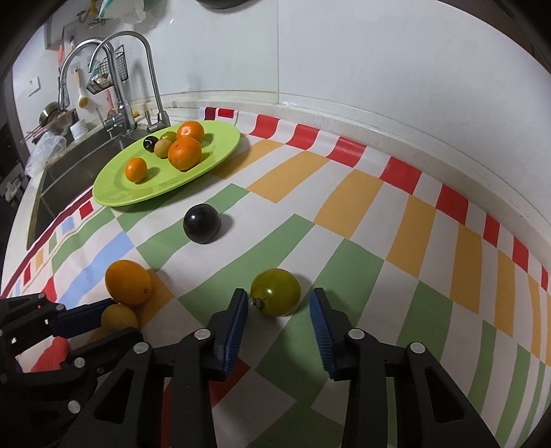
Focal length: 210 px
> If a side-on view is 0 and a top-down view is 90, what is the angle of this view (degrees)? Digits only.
46
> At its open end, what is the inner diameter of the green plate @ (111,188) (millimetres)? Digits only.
196
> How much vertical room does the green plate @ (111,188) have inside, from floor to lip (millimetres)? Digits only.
17
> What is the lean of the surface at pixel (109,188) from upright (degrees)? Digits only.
72
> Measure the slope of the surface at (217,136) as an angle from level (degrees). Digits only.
18
